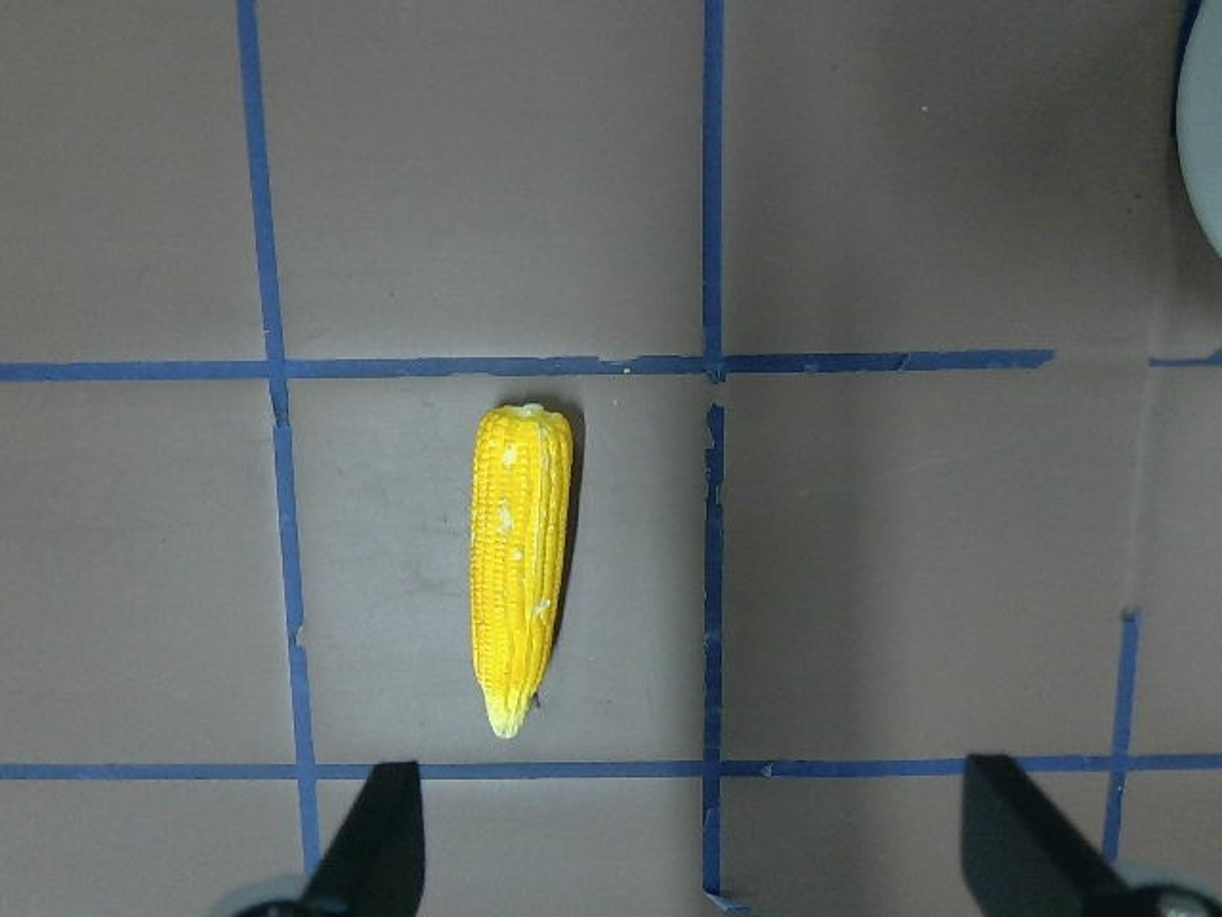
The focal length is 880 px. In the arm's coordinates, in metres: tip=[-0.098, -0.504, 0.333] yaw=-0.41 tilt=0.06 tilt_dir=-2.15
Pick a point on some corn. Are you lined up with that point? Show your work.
Corn: pixel (524, 444)
Spot straight below the gripper: (644, 465)
Error right in the picture ≈ -0.063 m
Error up in the picture ≈ 0.017 m
Picture right, in the arm's axes = (cos(yaw), sin(yaw)) = (cos(-0.41), sin(-0.41)) = (0.917, -0.399)
Picture up, in the arm's axes = (-sin(yaw), cos(yaw)) = (0.399, 0.917)
Move = error right × picture right + error up × picture up = -0.063 × (0.917, -0.399) + 0.017 × (0.399, 0.917) = (-0.051, 0.041) m
Goal = tip + move = (-0.098, -0.504) + (-0.051, 0.041) = (-0.149, -0.463) m
Length of the move = √((-0.051)² + 0.041²) = 0.065 m
Lined up (within 0.02 m)? 0.065 ≥ 0.02, so no
